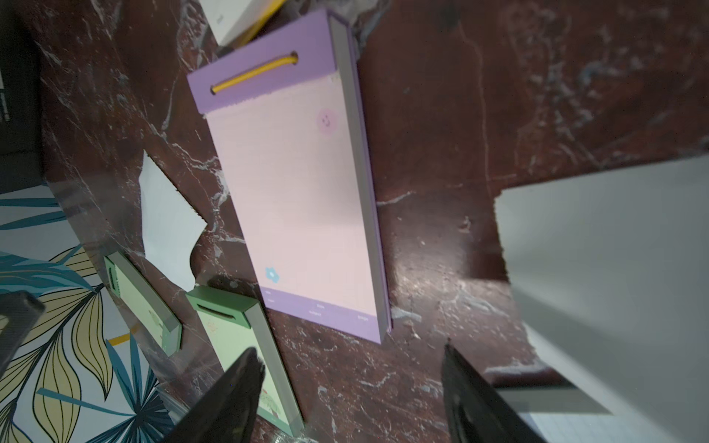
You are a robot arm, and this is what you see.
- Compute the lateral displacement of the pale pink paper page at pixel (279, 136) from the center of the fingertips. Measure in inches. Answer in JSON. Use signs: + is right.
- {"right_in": -1.4}
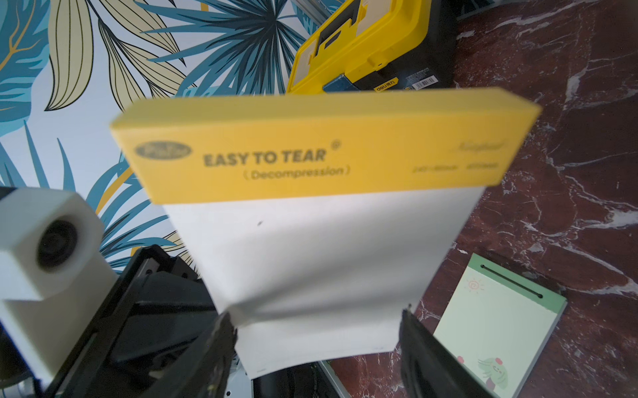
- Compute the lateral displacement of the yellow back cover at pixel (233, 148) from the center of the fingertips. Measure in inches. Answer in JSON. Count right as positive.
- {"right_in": -0.7}
